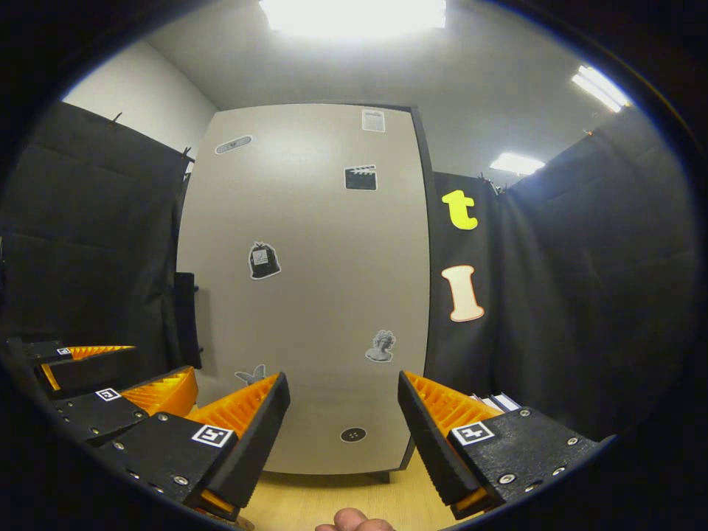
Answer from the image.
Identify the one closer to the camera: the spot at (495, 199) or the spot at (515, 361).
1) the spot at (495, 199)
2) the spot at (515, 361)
2
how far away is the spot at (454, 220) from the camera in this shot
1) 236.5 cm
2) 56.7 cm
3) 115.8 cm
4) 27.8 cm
3
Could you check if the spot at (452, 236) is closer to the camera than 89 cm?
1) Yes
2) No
2
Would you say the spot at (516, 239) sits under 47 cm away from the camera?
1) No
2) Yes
1
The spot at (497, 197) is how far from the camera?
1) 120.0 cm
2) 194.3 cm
1
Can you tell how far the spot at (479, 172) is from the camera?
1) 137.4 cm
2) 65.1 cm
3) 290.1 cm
1
